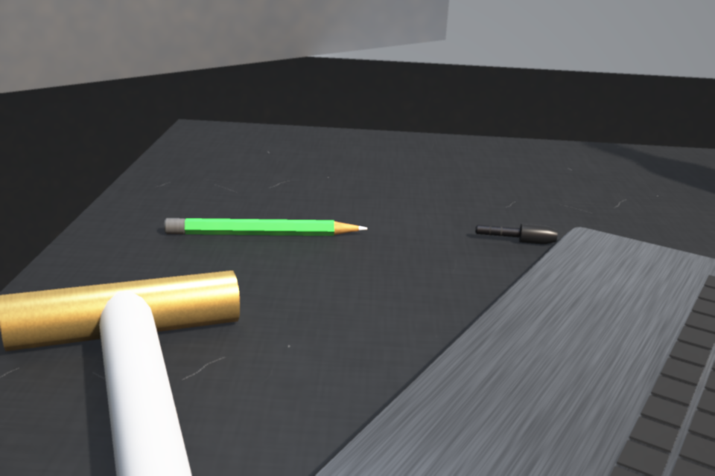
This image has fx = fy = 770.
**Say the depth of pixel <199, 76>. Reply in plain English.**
It's roughly 425.9 cm from the lens.

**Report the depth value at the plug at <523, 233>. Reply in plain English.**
Somewhere near 51.3 cm.

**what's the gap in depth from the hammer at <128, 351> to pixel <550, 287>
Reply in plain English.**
By about 10.7 cm.

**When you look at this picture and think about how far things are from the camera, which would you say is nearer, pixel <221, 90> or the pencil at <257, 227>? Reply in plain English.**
The nearer one is the pencil at <257, 227>.

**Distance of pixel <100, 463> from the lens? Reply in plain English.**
I'd estimate 29.6 cm.

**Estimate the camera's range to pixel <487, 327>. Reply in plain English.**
Roughly 38.5 cm from the viewpoint.

